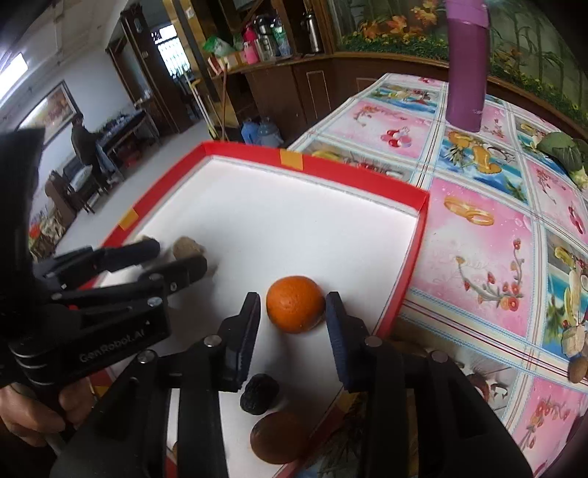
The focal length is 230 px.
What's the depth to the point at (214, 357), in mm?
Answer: 71 mm or so.
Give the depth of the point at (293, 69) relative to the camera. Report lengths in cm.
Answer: About 103.8 cm from the camera.
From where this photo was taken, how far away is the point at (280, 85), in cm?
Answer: The camera is 117.7 cm from the point at (280, 85).
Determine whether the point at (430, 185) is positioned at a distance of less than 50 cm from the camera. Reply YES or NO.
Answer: YES
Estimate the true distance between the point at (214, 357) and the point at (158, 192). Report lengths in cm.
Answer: Straight line: 22.6 cm.
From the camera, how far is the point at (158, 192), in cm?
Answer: I'd estimate 22.9 cm.
